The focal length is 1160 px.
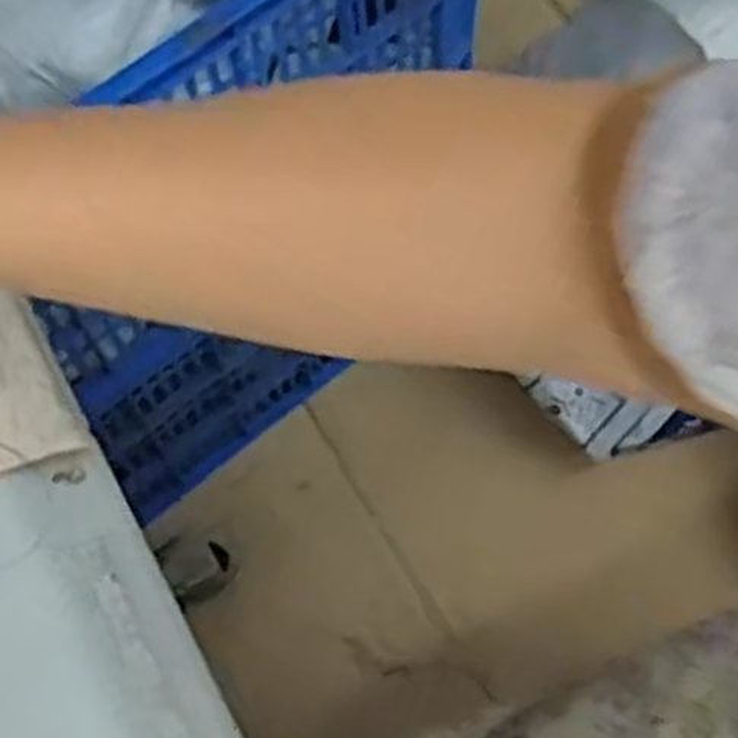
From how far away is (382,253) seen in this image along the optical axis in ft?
1.100

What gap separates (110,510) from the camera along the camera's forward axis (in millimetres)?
414

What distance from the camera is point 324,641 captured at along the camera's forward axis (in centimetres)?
106.9

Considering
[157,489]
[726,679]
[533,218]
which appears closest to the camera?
[533,218]

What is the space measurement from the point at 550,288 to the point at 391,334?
5.2 cm

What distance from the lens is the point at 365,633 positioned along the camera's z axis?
1.080 metres

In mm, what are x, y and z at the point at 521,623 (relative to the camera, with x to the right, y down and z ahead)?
(139, 231, 1067)

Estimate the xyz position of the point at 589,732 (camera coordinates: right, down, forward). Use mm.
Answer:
(98, 162, 522)

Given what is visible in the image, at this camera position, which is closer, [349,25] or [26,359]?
[26,359]

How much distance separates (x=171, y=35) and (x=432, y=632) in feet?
2.139

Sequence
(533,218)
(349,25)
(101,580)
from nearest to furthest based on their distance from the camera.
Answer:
(533,218) < (101,580) < (349,25)

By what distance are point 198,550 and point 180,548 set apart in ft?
0.056

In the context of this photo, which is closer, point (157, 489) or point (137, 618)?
point (137, 618)

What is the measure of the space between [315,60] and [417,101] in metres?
0.418

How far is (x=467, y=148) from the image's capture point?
1.074 feet

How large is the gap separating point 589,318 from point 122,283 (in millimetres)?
136

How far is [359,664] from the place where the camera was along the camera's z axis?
3.449ft

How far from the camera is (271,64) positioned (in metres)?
0.708

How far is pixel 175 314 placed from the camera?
351 millimetres

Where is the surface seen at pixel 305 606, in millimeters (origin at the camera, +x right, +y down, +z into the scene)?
(-59, 218, 1076)

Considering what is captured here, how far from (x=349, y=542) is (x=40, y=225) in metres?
0.806

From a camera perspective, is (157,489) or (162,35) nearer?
(162,35)

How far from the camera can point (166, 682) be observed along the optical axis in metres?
0.385
